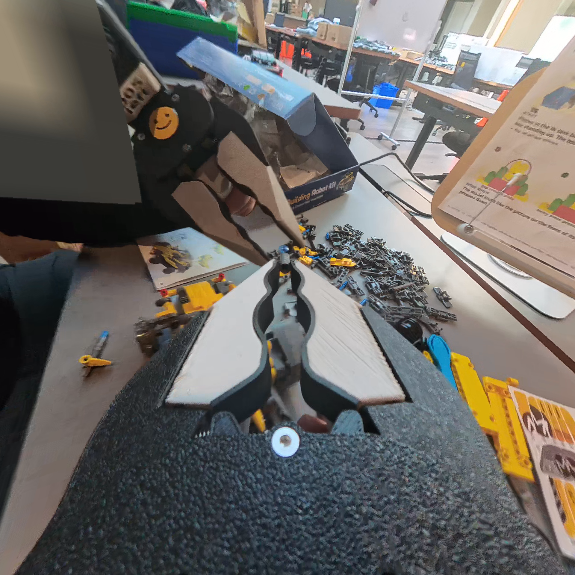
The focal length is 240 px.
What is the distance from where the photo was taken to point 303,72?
3.78m

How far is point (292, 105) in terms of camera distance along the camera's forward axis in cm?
32.4

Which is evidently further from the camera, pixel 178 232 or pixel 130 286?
pixel 178 232

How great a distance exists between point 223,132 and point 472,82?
5.00m

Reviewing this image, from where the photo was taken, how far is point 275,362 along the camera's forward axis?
22.8 cm

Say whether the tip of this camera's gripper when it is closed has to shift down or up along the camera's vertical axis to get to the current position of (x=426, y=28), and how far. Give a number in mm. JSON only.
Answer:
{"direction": "up", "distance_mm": 2594}

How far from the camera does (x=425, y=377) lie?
0.07 metres

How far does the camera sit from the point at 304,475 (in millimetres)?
47

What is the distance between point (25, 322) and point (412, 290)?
22.46 inches

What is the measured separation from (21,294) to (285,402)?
0.45m

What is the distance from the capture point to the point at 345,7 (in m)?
3.54

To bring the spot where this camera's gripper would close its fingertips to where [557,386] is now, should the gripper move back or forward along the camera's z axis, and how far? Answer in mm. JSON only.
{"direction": "forward", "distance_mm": 140}

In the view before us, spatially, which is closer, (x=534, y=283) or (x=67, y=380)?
(x=67, y=380)

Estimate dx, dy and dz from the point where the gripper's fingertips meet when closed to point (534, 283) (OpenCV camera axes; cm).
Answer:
(43.1, 0.7, 26.8)

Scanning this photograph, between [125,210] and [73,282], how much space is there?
10.6 cm

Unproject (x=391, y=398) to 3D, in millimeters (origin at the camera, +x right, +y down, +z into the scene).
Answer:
(28, 30, 65)

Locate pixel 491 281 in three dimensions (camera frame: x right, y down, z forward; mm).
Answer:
(351, -10, 414)

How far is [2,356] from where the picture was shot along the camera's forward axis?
31.3 cm

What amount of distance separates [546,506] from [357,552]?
0.982 ft

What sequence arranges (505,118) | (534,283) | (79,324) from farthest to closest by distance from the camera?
1. (534,283)
2. (505,118)
3. (79,324)

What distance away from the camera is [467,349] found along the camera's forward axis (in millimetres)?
311

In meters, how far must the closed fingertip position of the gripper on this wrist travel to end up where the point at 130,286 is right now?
0.24

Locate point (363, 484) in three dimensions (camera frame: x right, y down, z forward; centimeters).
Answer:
(1.4, 3.7, 4.5)

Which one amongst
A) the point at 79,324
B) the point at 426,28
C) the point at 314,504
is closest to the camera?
the point at 314,504

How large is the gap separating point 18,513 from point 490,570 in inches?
10.58

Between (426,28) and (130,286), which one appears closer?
(130,286)

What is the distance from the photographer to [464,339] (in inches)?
12.63
